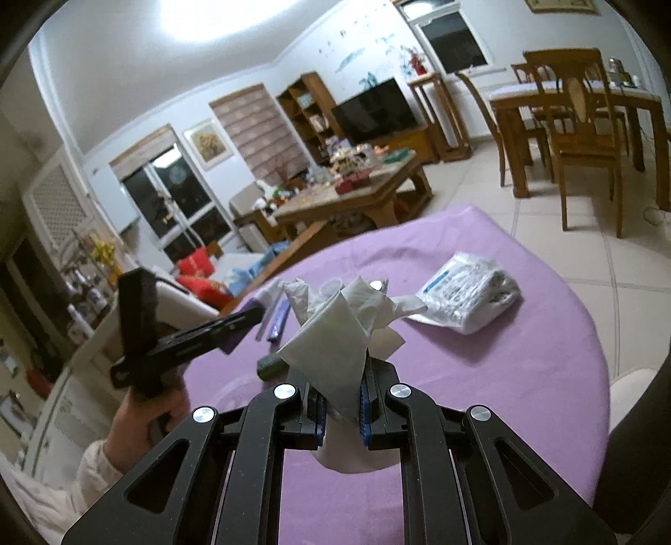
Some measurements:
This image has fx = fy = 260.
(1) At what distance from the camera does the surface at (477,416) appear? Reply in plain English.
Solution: About 6.2 cm.
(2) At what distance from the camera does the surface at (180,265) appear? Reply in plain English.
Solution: It's about 254.5 cm away.
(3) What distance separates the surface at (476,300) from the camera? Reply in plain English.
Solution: 21.6 cm or so.
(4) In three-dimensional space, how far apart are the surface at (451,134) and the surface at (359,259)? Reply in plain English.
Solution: About 317.6 cm apart.
